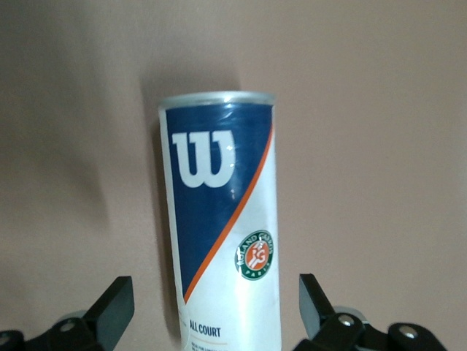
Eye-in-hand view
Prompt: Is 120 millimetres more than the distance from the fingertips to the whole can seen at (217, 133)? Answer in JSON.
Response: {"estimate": true}

